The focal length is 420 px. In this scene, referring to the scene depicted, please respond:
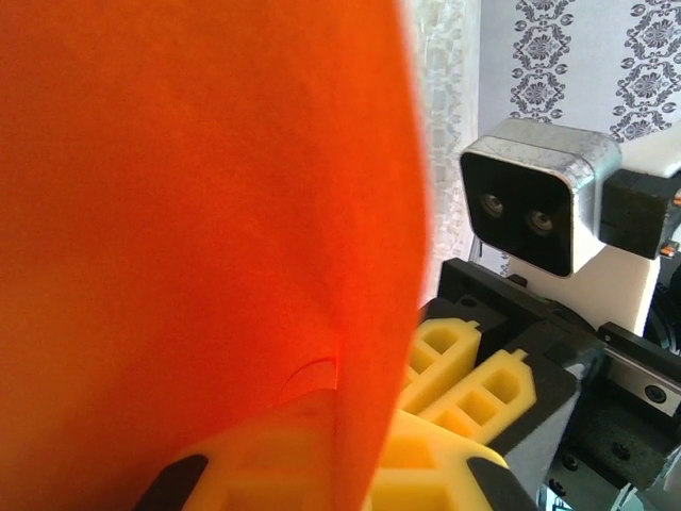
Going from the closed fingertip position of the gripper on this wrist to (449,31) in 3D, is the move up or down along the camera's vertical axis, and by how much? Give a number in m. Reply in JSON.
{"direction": "up", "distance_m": 0.202}

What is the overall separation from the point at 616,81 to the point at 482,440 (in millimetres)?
631

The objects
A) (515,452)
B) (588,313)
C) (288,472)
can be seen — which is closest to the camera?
(288,472)

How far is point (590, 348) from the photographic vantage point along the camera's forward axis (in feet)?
0.404

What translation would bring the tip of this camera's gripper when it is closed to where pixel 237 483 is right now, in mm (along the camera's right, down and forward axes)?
(-14, -3, -36)

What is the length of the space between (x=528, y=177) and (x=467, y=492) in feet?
0.289

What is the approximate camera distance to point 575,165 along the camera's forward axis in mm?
106

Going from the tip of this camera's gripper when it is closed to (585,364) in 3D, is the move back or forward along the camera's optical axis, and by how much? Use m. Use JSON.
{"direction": "forward", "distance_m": 0.031}

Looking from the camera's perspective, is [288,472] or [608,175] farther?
[608,175]

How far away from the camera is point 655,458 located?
125 millimetres

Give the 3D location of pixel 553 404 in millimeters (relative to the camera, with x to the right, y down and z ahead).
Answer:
(58, 38, 110)

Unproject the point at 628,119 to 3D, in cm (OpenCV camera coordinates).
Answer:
(40.5, -19.2, 56.9)

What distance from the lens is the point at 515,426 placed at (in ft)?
0.349

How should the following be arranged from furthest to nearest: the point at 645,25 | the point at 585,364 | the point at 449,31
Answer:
1. the point at 645,25
2. the point at 449,31
3. the point at 585,364

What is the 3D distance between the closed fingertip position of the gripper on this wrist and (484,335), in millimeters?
63

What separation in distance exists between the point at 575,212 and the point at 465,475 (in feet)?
0.269

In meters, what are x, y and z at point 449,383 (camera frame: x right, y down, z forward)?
(0.035, 0.038, 0.127)

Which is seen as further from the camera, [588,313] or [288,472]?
[588,313]

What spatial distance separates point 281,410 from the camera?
3.16 inches

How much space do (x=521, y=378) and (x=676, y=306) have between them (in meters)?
0.097

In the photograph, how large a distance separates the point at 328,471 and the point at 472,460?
0.022 m

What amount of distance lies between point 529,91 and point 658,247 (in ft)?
1.877

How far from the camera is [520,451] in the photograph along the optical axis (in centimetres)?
10.5

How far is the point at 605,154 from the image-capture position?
108 mm

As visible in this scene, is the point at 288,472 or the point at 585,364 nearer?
the point at 288,472

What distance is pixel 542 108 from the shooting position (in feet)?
1.968

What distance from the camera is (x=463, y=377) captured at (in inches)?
5.15
